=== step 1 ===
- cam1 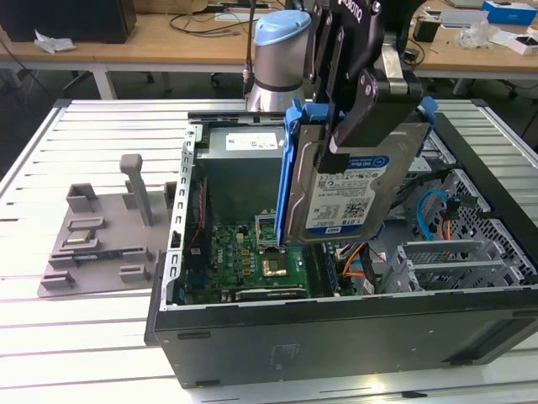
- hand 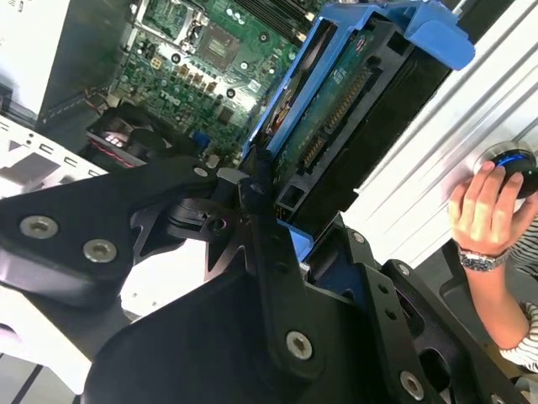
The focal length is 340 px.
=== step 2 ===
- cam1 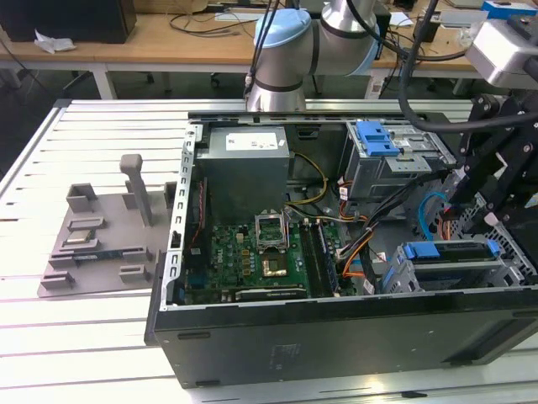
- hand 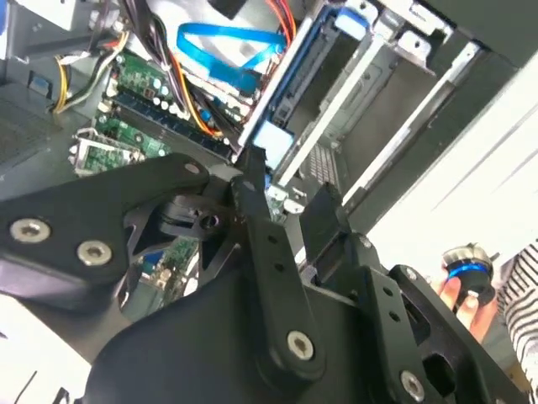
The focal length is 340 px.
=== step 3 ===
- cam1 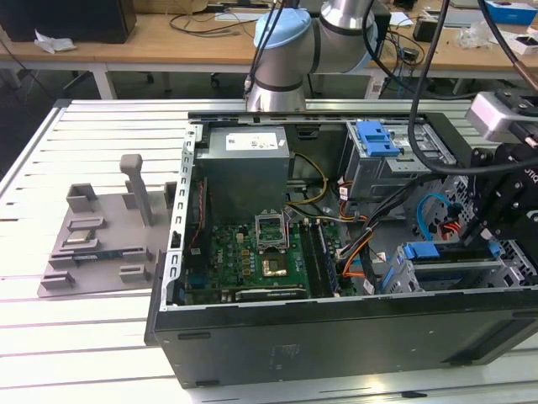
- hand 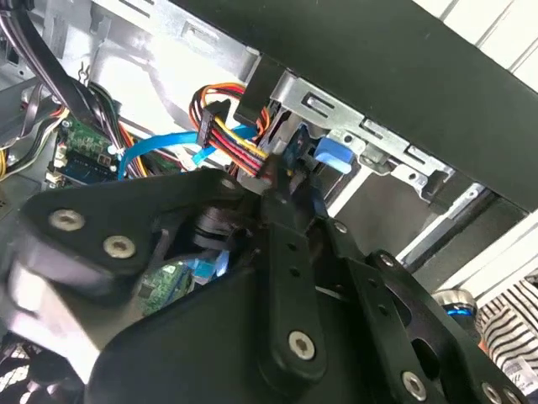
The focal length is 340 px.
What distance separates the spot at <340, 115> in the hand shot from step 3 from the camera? The image puts the spot at <340, 115> in the hand shot from step 3 at a depth of 12.4 cm.
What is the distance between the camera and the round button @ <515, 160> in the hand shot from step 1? The z-distance from the camera to the round button @ <515, 160> in the hand shot from step 1 is 42.3 cm.
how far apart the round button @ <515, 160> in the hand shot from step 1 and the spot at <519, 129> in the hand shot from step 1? Taking depth into account, the round button @ <515, 160> in the hand shot from step 1 and the spot at <519, 129> in the hand shot from step 1 are 4.7 cm apart.
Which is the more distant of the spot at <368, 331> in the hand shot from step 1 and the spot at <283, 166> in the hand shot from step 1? Seen from the camera, of the spot at <368, 331> in the hand shot from step 1 and the spot at <283, 166> in the hand shot from step 1 the further one is the spot at <283, 166> in the hand shot from step 1.
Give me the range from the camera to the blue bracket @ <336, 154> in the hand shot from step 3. The distance between the lens and the blue bracket @ <336, 154> in the hand shot from step 3 is 14.0 cm.
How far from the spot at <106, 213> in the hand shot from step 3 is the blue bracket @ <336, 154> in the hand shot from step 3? distance from the blue bracket @ <336, 154> in the hand shot from step 3 to the spot at <106, 213> in the hand shot from step 3 is roughly 9.4 cm
